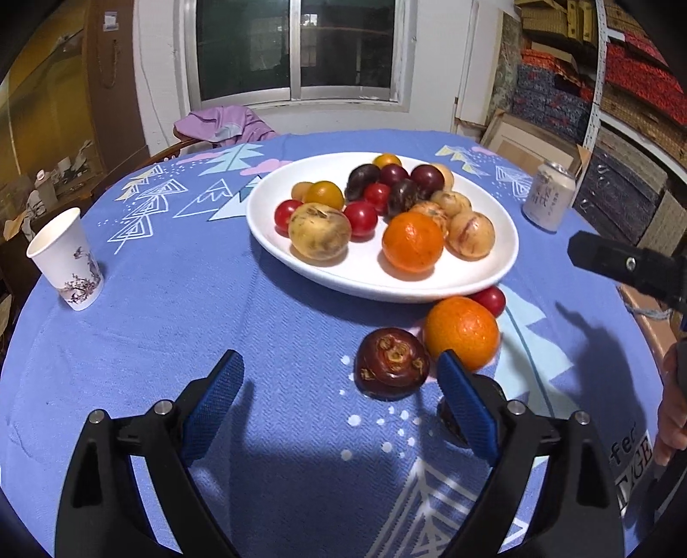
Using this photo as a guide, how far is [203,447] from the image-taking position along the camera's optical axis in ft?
0.221

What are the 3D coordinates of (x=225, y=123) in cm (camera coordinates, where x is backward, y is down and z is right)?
(-81.3, -61.4, -43.8)

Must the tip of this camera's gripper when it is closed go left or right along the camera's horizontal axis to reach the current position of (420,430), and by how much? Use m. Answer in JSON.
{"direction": "right", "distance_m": 0.045}

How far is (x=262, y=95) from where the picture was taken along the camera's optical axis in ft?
3.531

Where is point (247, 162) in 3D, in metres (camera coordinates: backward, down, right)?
(-0.375, -0.194, -0.148)

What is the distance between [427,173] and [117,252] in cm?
36.1

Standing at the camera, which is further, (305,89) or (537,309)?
(305,89)

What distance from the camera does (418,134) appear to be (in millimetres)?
523

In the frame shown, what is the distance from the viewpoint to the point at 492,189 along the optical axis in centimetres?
35.4

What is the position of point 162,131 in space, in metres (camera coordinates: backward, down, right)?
(-0.948, -0.766, -0.896)

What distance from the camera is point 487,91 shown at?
1.037 meters

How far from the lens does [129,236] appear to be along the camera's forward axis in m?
0.249

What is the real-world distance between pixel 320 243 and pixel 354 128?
128.0 centimetres

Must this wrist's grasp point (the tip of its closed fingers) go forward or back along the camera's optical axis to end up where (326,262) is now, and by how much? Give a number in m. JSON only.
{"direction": "forward", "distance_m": 0.071}

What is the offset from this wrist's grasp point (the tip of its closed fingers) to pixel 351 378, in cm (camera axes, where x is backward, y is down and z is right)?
(-1.7, 2.1, 0.8)

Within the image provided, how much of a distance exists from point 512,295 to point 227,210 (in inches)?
12.00

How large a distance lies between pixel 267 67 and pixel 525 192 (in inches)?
52.16

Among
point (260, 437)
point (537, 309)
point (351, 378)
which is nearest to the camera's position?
point (260, 437)

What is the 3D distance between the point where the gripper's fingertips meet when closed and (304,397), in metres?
0.037

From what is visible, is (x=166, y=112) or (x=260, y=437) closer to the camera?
(x=260, y=437)

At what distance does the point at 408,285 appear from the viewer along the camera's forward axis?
0.189m

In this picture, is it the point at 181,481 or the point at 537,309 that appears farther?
the point at 537,309

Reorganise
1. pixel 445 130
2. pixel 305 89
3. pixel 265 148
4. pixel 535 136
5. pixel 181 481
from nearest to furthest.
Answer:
pixel 181 481 → pixel 265 148 → pixel 535 136 → pixel 305 89 → pixel 445 130

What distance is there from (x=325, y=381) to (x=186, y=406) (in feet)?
0.292

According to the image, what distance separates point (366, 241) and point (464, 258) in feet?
0.291

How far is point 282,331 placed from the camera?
0.169 metres

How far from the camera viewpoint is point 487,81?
3.241 ft
